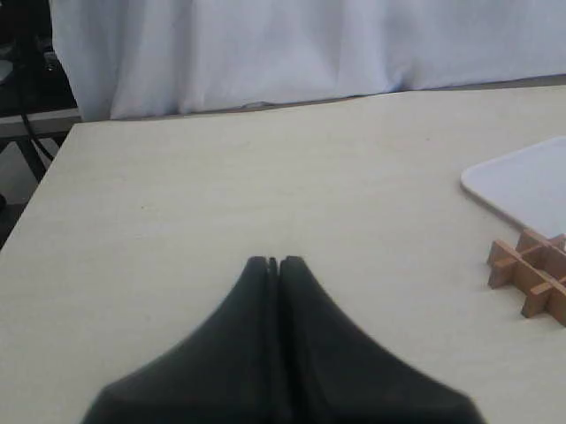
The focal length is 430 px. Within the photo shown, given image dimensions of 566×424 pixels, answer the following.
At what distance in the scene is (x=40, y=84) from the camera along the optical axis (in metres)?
0.778

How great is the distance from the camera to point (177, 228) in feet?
1.424

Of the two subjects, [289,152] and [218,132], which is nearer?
[289,152]

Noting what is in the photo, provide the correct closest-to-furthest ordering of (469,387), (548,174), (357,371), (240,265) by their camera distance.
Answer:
1. (357,371)
2. (469,387)
3. (240,265)
4. (548,174)

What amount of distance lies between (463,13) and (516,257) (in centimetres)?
42.0

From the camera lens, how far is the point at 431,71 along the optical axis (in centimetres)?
67.1

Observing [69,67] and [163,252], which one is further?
[69,67]

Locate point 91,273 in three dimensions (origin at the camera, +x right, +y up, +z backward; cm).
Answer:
(-16.7, -7.2, -38.7)

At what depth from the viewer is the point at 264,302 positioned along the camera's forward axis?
8.9 centimetres

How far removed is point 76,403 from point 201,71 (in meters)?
0.455

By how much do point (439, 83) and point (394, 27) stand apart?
114 millimetres

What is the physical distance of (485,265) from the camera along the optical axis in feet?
1.200

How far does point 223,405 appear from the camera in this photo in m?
0.051

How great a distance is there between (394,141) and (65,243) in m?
0.390

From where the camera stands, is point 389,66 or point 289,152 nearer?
point 289,152

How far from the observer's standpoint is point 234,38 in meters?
0.605

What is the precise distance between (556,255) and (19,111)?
74.8 centimetres

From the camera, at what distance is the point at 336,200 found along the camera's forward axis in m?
0.454

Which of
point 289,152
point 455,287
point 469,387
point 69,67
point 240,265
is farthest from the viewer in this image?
point 69,67

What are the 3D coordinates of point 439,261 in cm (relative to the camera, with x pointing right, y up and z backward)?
(13.5, -5.9, -37.3)

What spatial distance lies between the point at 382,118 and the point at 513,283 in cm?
31.5

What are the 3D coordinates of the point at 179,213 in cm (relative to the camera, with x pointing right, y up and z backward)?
(-10.7, -2.2, -45.5)

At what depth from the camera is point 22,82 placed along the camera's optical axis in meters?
0.767
